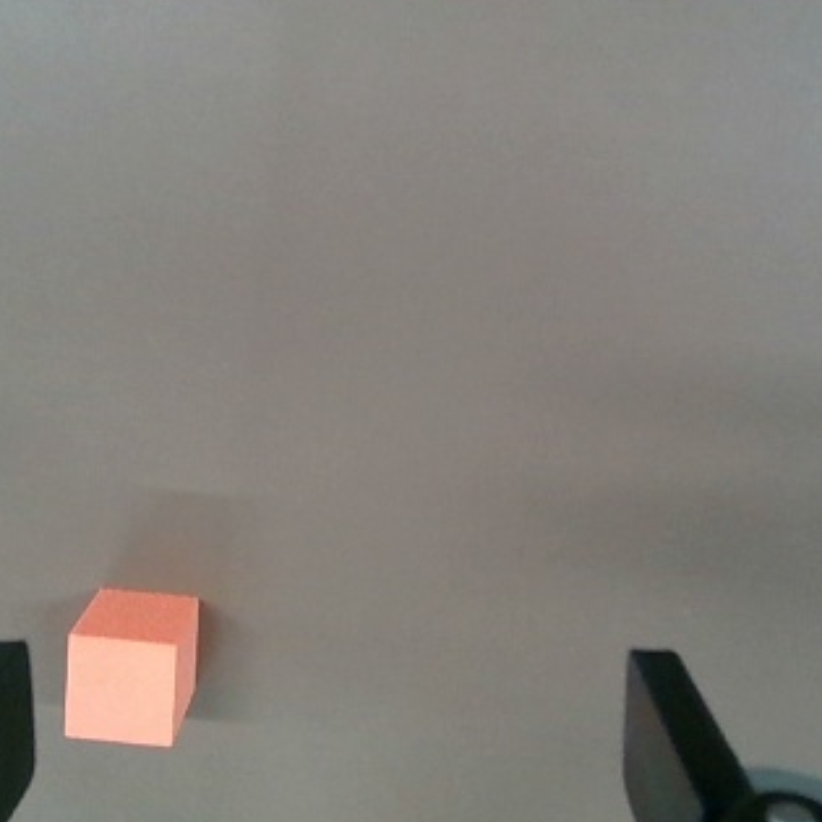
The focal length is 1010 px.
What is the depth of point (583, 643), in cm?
61.2
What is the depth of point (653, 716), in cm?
13.0
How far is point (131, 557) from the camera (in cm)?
60.3
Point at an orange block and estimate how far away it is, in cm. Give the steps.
Location: (134, 638)
Opposite edges: (126, 741), (136, 590)
Size in pixels = sqrt((136 - 126)^2 + (741 - 590)^2) = 151 px
True size: about 8.4 cm
Depth = focal length * true size / size in pixels = 1010 * 8.4 / 151 = 56.2 cm
